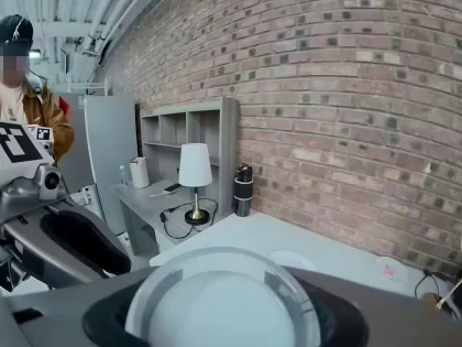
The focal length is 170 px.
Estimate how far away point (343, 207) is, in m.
0.60
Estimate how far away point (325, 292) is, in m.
0.07
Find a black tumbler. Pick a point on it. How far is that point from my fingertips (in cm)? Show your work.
Where the fingertips would meet: at (209, 265), depth ≈ 10.7 cm
Black tumbler: at (244, 173), depth ≈ 77.7 cm
Forward = object depth - fingertip depth = 77.7 - 10.7 = 67.0 cm
Right of the fingertips ≈ 12.3 cm
Down from the fingertips ≈ -11.8 cm
Total distance = sqrt(forward^2 + right^2 + down^2) = sqrt(67.0^2 + 12.3^2 + (-11.8)^2) = 69.1 cm
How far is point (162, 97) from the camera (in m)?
1.27
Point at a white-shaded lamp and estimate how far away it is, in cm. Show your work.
Position in the image: (196, 171)
Edge pixels: (180, 183), (208, 183)
Size in pixels = 208 - 180 = 28 px
Actual size ≈ 12.2 cm
Depth = focal length * actual size / size in pixels = 170 * 12.2 / 28 = 74.1 cm
